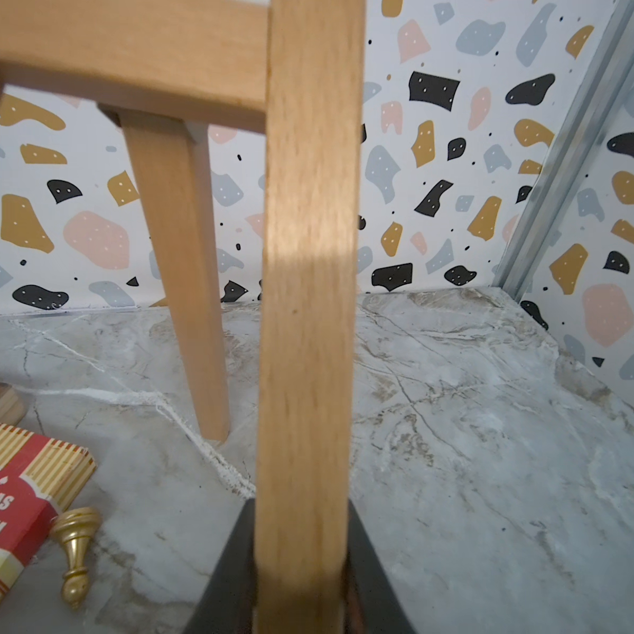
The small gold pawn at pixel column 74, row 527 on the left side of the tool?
Yes
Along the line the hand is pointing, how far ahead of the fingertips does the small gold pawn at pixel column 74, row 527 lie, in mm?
61 millimeters from the fingertips.
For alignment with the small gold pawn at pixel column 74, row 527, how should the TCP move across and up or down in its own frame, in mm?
You'd move 122 millimeters to the left and 94 millimeters down.
